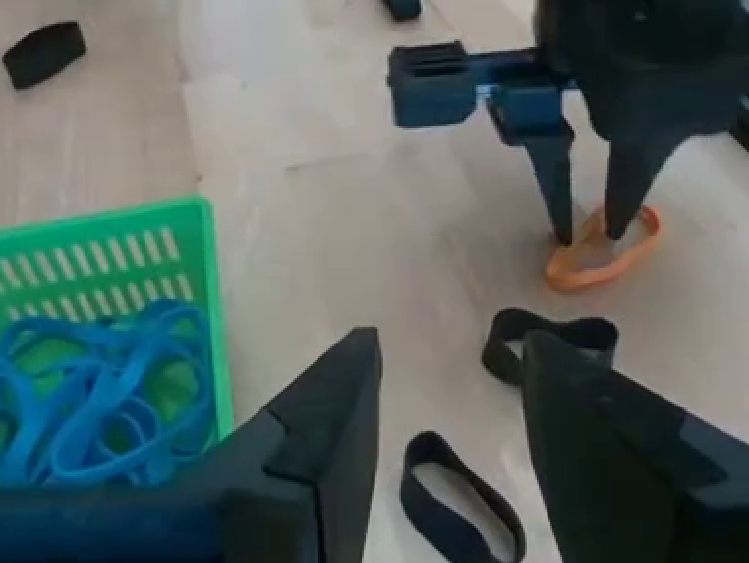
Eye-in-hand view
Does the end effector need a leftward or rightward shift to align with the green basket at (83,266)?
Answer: left
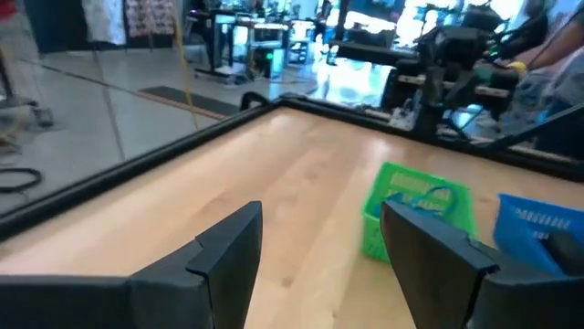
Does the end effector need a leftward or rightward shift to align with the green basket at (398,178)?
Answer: right
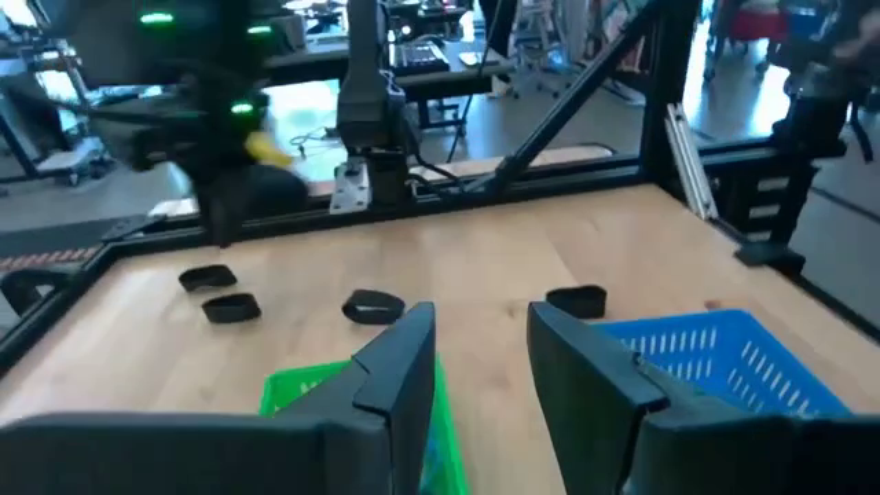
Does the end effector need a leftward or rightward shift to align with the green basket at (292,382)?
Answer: left
